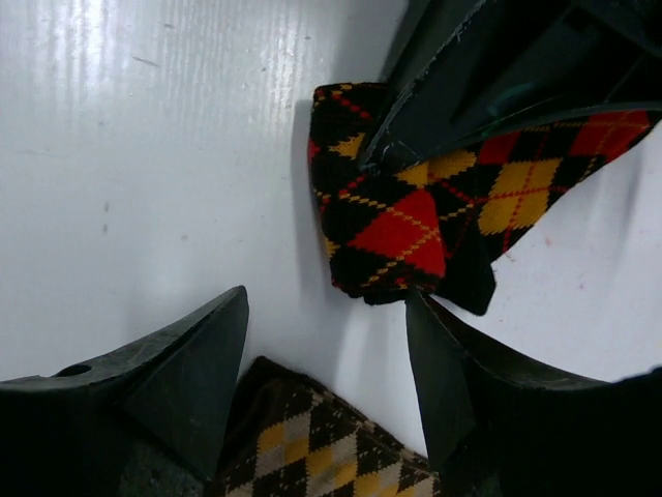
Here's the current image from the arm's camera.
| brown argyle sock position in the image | column 311, row 466 |
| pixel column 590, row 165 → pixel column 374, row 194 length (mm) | 129 |
